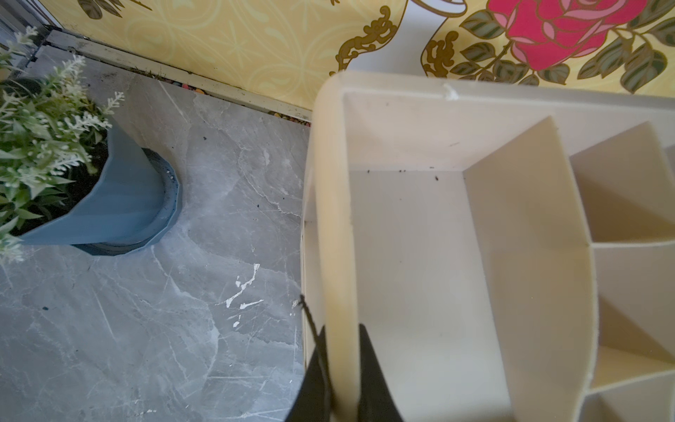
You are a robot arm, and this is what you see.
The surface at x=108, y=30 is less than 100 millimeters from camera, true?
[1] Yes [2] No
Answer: 2
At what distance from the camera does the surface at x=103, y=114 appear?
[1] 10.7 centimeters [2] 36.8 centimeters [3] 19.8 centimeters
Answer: 3
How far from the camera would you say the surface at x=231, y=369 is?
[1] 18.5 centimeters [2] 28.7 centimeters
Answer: 2
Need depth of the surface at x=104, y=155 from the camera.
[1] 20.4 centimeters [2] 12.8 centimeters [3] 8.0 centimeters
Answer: 1
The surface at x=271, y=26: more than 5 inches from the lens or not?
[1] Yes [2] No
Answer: 1
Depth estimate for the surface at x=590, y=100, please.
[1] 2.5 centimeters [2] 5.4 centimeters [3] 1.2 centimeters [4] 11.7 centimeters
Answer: 4
